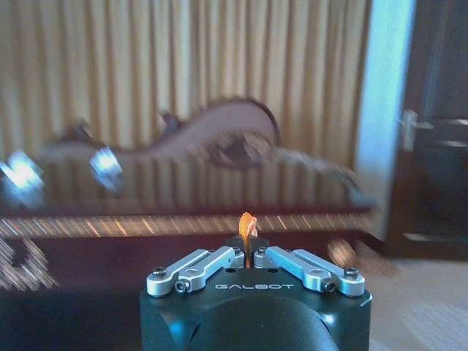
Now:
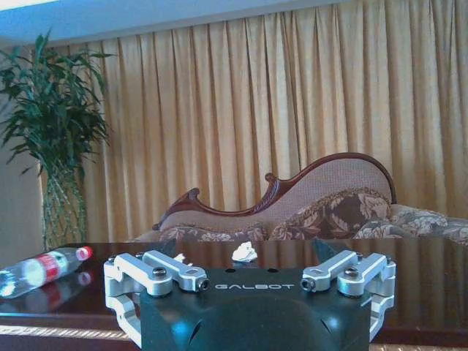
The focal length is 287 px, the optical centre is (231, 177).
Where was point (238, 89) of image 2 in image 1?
[137, 16]
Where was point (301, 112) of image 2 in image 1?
[204, 53]
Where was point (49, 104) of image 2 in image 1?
out of view
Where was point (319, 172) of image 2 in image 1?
[214, 114]
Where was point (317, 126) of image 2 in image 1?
[219, 70]
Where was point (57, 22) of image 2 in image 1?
out of view
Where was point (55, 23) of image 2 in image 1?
out of view
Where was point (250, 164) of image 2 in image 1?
[149, 103]
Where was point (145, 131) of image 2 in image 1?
[18, 51]
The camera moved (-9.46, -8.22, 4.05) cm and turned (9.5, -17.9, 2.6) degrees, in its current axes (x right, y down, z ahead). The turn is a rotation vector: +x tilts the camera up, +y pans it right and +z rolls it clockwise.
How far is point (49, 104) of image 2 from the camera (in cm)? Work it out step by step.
Match in image 1: out of view, so can't triangulate
Depth by eye ≈ 200.5 cm
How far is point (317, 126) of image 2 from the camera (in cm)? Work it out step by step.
Match in image 1: (219, 70)
Lens distortion: small
With the camera's turn undone = (219, 70) rotated by (-9.5, 17.9, -2.6) degrees = (305, 118)
Parallax in x = 305 - 317 = -12 px
Pixels from centre = 305 - 231 = 74 px
Depth = (focal length · move right - pixels from centre · move ahead) / parallax = (287 · (-9.46) - 74 · 4.05) / (-12) = (-2715.02 - 299.7) / (-12) = -3014.72 / (-12) = 251.2 cm
